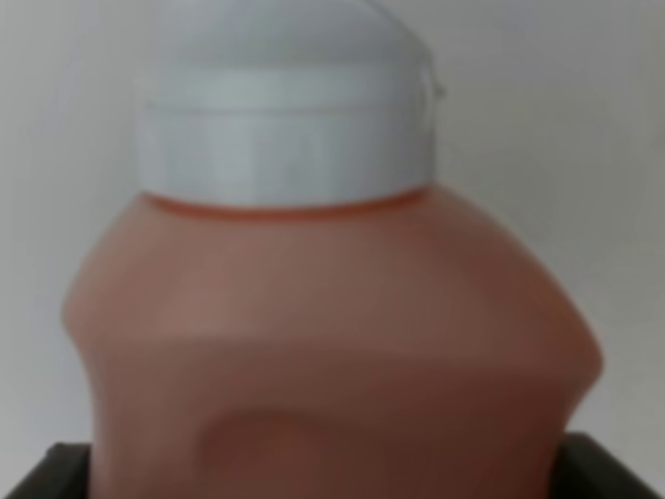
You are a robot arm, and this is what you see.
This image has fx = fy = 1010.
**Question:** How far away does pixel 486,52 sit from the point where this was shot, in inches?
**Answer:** approximately 7.1 inches

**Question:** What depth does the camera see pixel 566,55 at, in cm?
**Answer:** approximately 18.1 centimetres

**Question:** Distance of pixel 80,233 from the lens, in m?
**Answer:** approximately 0.194 metres

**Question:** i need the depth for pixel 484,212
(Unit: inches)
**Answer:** approximately 7.6 inches

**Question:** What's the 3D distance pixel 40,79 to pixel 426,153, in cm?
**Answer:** approximately 7.3 centimetres

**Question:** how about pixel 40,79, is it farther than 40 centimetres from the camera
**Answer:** no

